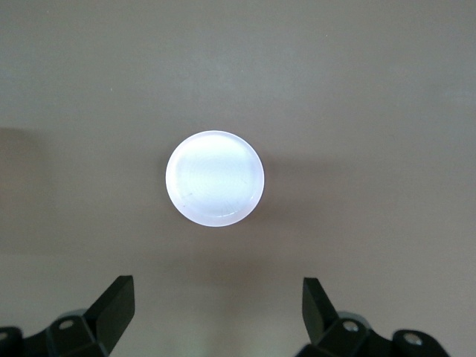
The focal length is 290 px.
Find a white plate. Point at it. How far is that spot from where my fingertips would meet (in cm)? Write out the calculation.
Where the fingertips would meet: pixel (220, 284), depth ≈ 16.4 cm
White plate: pixel (216, 174), depth ≈ 55.5 cm
Ahead = object depth - fingertip depth = 55.5 - 16.4 = 39.1 cm
Right of the fingertips ≈ -3.5 cm
Down from the fingertips ≈ -7.0 cm
Straight-line distance = sqrt(ahead^2 + right^2 + down^2) = sqrt(39.1^2 + (-3.5)^2 + (-7.0)^2) = 39.9 cm
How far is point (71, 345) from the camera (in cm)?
9.6
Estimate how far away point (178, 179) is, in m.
0.555
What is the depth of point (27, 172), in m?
0.555
